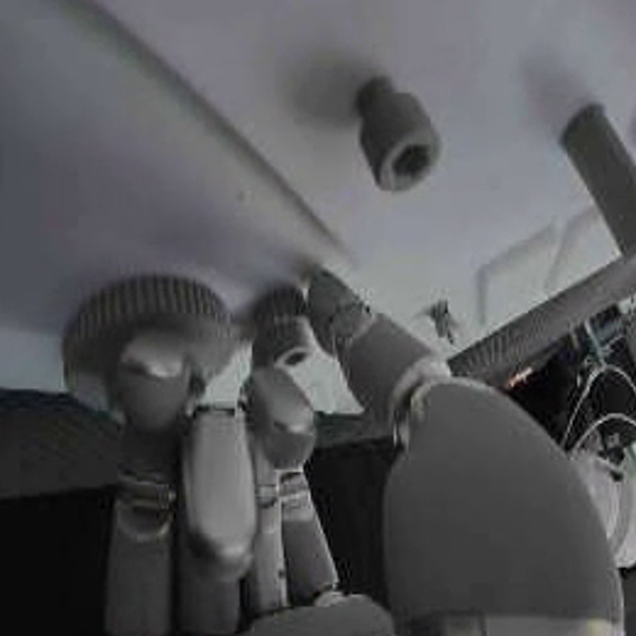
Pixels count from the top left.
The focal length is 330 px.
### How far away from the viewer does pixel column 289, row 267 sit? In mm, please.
roughly 117 mm

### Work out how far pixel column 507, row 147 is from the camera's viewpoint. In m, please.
roughly 0.08 m

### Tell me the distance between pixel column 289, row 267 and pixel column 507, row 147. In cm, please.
roughly 8 cm

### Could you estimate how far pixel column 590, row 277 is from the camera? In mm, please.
roughly 293 mm

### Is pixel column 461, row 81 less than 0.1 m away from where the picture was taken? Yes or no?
yes

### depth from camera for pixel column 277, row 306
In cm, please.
roughly 13 cm

